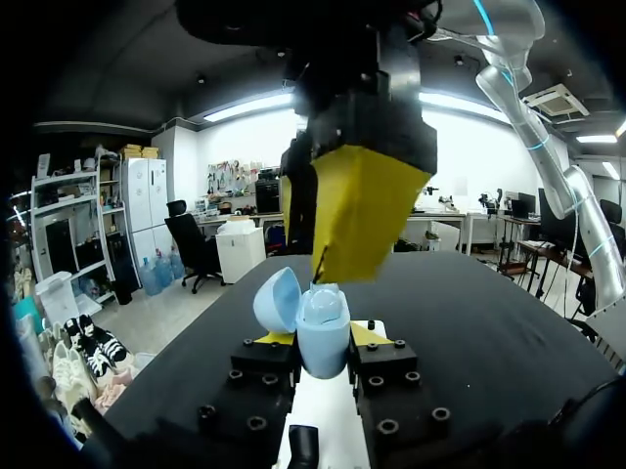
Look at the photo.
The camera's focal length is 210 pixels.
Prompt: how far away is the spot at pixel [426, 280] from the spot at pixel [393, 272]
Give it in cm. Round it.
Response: Approximately 9 centimeters

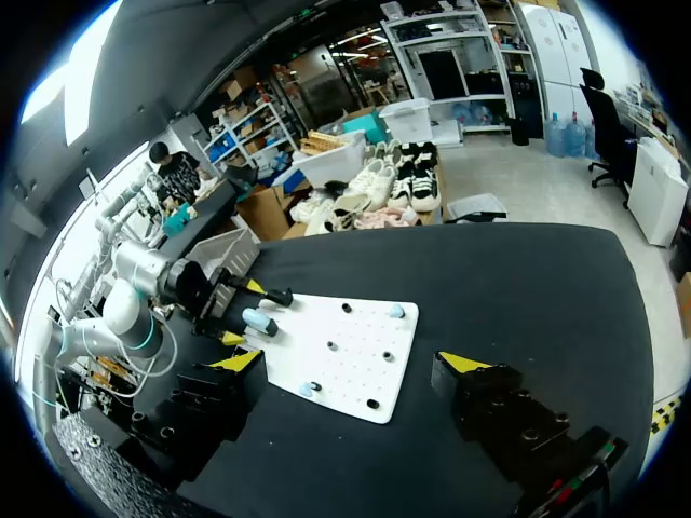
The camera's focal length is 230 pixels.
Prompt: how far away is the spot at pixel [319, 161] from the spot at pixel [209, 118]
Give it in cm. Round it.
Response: Approximately 481 centimeters

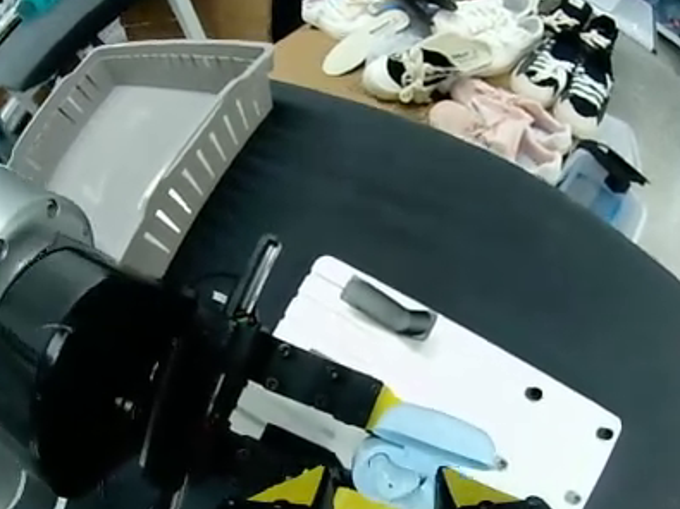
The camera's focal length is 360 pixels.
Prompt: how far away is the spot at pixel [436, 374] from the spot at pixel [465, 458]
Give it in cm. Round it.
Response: Approximately 15 centimeters

